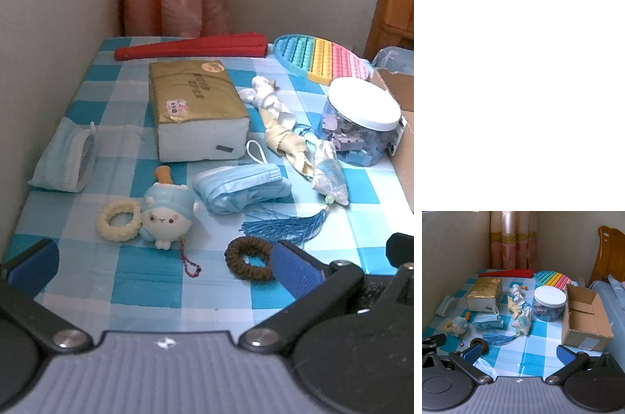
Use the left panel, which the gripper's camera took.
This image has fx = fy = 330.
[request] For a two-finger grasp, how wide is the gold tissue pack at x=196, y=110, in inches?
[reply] About 3.7in, judging by the image.
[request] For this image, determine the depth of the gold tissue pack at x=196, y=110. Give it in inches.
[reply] About 12.4in.
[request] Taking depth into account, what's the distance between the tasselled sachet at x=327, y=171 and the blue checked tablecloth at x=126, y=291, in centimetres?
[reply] Roughly 22.4cm in a straight line.
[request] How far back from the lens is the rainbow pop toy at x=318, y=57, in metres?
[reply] I'd estimate 0.538m.
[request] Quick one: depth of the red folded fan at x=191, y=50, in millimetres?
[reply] Its depth is about 533mm.
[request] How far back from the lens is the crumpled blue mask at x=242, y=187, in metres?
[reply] About 0.282m from the camera.
